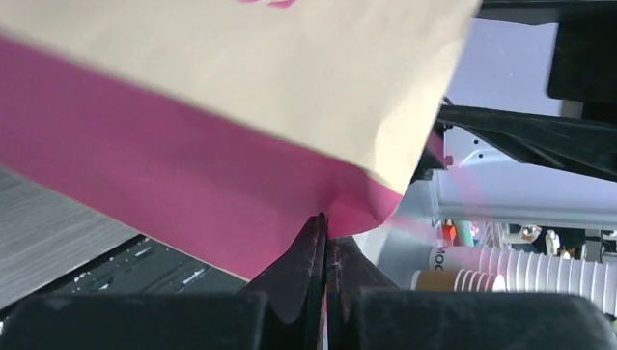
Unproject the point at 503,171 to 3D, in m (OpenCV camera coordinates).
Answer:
(0.394, -0.007, 0.821)

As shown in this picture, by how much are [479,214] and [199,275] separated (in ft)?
2.140

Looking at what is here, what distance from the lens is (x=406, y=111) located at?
113 millimetres

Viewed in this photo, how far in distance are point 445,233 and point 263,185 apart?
88.3cm

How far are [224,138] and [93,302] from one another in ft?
0.308

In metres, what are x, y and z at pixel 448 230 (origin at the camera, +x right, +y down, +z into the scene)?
(0.321, 0.127, 0.939)

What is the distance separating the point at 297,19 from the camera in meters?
0.128

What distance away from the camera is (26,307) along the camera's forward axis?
3.5cm

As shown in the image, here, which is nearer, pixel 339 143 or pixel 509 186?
pixel 339 143

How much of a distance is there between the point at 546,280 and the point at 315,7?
780 millimetres

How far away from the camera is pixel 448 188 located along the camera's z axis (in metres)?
0.905

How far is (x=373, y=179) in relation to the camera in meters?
0.109

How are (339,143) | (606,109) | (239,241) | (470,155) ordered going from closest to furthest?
(339,143)
(239,241)
(606,109)
(470,155)

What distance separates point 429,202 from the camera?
0.880m

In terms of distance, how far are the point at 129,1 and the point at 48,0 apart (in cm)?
2.7

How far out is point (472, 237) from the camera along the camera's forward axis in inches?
38.10

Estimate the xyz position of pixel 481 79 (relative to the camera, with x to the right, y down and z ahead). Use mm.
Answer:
(338, -186, 795)

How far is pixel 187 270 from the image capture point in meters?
0.400

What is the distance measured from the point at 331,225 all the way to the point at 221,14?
0.075 metres

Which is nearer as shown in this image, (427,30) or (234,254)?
(427,30)

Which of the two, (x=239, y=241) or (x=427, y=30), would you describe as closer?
(x=427, y=30)

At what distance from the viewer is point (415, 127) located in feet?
0.367

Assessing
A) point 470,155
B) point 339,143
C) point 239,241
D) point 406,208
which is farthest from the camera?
point 406,208
